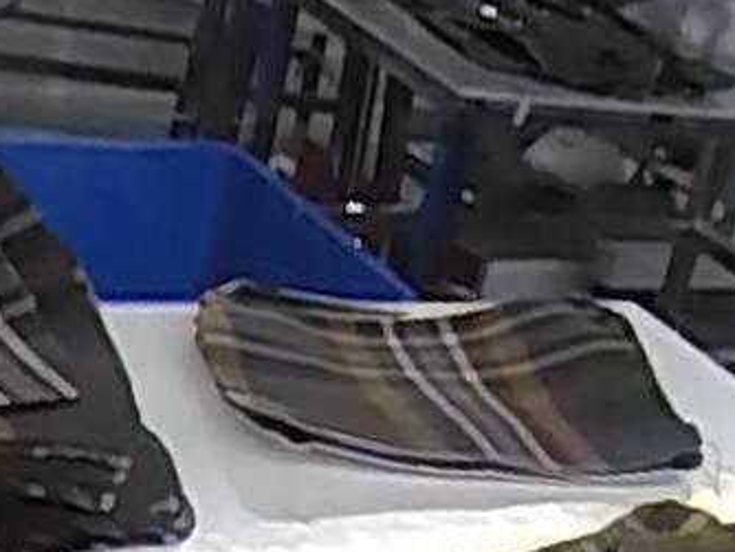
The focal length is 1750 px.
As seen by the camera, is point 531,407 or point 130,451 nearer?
point 130,451

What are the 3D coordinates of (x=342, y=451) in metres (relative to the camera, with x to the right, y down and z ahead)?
(-0.009, 0.064, 0.634)

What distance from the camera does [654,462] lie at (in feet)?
2.232

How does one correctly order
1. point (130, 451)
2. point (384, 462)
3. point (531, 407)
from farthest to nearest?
point (531, 407), point (384, 462), point (130, 451)

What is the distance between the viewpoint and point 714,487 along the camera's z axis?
690 mm

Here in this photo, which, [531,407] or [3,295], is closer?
[3,295]

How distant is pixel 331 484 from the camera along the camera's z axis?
0.634 meters

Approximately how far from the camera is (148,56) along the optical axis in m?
2.929

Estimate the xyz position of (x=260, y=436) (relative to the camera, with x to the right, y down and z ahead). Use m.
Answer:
(-0.038, 0.058, 0.628)

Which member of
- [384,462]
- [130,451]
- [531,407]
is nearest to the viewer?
[130,451]

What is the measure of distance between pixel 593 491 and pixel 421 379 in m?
0.102

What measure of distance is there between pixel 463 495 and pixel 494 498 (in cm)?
1.1

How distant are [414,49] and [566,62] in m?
0.160

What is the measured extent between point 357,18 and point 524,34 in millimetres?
184

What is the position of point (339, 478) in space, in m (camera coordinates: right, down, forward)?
(-0.010, 0.073, 0.634)

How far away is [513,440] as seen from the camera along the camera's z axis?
2.203 ft

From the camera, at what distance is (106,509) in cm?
55.6

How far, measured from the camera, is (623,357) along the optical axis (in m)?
0.750

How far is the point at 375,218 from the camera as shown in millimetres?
2324

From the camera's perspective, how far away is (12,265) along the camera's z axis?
0.616 m

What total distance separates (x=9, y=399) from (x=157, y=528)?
6.3cm

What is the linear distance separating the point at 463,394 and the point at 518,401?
3.3cm
